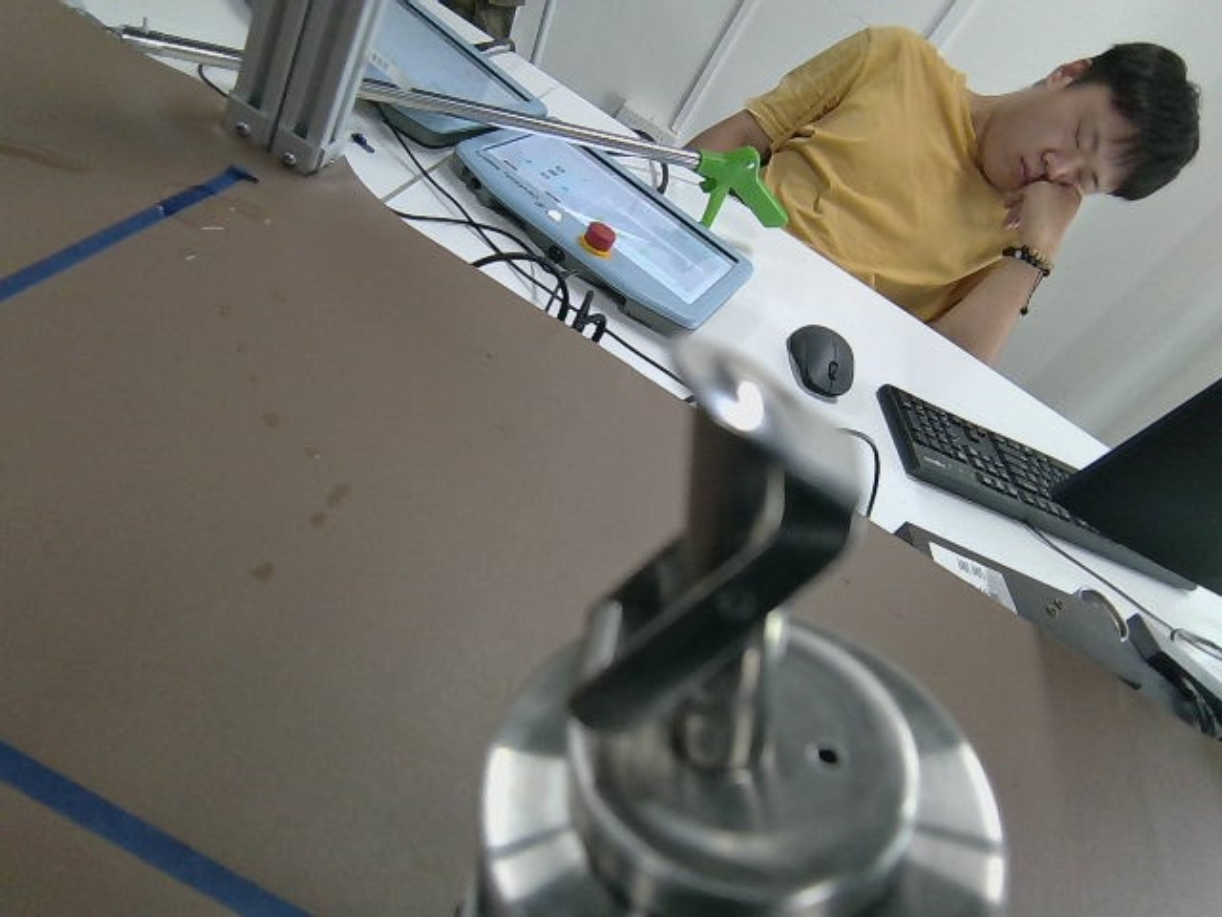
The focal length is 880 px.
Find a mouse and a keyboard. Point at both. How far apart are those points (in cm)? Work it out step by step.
Mouse: pixel (821, 354), depth ≈ 95.5 cm
Keyboard: pixel (951, 453), depth ≈ 96.0 cm
Offset in the image plane ≈ 17.8 cm
Depth offset = 96.0 − 95.5 = 0.5 cm
Distance = √(offset in the image plane² + depth offset²) = √(17.8² + 0.5²) = 17.8 cm
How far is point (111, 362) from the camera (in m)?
0.396
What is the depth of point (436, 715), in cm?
35.7
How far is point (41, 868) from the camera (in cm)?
26.0
